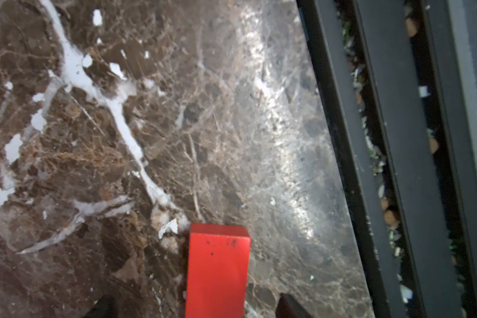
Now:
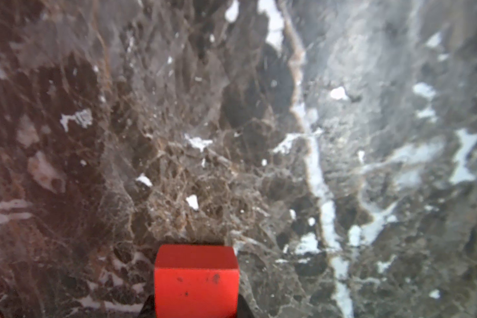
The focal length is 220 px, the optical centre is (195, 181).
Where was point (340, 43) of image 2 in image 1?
out of view
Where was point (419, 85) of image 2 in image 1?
out of view
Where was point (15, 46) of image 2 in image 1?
out of view
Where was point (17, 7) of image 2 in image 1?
out of view
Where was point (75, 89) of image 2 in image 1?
out of view
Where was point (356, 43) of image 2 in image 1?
out of view
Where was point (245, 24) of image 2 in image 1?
out of view
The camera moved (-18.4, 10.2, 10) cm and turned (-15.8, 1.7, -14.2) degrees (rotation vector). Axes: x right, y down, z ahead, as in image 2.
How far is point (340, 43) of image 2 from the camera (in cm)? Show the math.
In image 1: out of view, so can't triangulate
Depth ≈ 6.5 cm
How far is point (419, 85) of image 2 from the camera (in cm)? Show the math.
In image 1: out of view, so can't triangulate
Depth ≈ 6.8 cm
